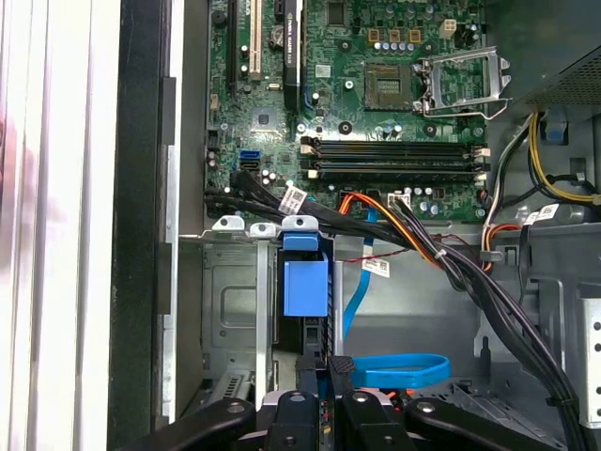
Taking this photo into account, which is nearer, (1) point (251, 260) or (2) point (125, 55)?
(2) point (125, 55)

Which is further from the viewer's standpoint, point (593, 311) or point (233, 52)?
point (233, 52)

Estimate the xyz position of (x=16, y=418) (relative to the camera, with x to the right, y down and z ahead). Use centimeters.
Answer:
(-24.7, 16.5, 32.3)

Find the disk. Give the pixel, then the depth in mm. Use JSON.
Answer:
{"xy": [305, 283], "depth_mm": 178}

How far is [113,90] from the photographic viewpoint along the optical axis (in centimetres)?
34.3

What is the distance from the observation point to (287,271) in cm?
17.6

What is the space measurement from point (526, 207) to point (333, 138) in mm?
185

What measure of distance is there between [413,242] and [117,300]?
0.194 m

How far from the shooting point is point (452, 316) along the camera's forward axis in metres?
0.336

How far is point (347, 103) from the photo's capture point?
32.8cm

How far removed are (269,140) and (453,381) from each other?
268 millimetres

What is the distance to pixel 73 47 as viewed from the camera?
0.345 meters

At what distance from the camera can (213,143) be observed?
12.43 inches

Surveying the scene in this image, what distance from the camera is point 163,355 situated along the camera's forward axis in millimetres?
164

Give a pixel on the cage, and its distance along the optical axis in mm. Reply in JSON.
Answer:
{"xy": [236, 320], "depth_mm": 327}

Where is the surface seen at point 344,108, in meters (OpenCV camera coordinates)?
(0.040, -0.107, 0.328)

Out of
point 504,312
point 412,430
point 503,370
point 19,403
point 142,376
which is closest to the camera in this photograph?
point 412,430

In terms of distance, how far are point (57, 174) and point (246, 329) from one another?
0.223m

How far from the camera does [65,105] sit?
0.342 m
